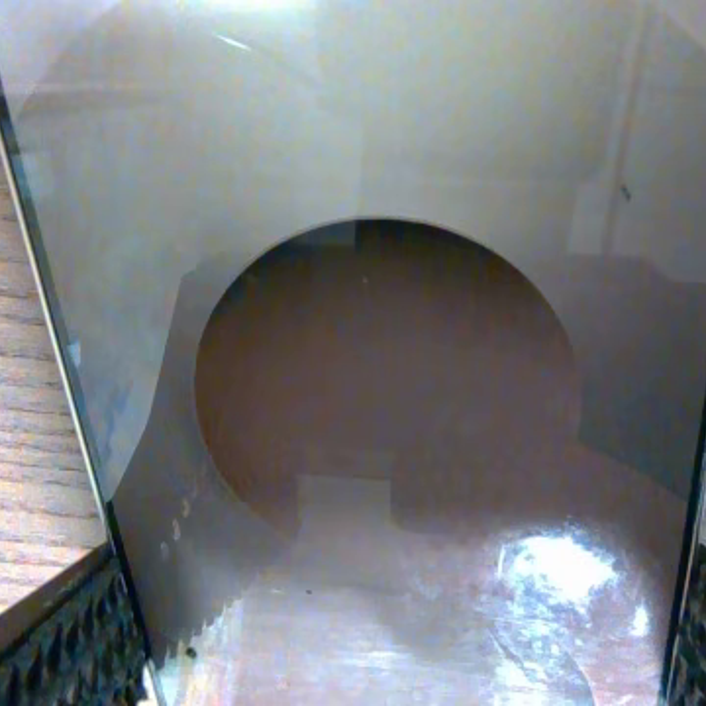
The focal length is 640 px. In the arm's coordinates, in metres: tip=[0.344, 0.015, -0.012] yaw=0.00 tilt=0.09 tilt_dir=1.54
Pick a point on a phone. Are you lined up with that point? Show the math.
Phone: at (387, 204)
Going straight down, the gripper lands at: (414, 579)
Gap right in the image ≈ -0.003 m
Gap up in the image ≈ 0.056 m
Image right, in the arm's axes = (cos(yaw), sin(yaw)) = (cos(0.00), sin(0.00)) = (1.000, 0.000)
Image up, in the arm's axes = (-sin(yaw), cos(yaw)) = (0.000, 1.000)
Move = gap right × image right + gap up × image up = -0.003 × (1.000, 0.000) + 0.056 × (0.000, 1.000) = (-0.003, 0.056) m
New position = tip + move = (0.344, 0.015) + (-0.003, 0.056) = (0.341, 0.071) m
Distance to move = √((-0.003)² + 0.056²) = 0.056 m
Lined up (within 0.02 m)? 0.056 ≥ 0.02, so no
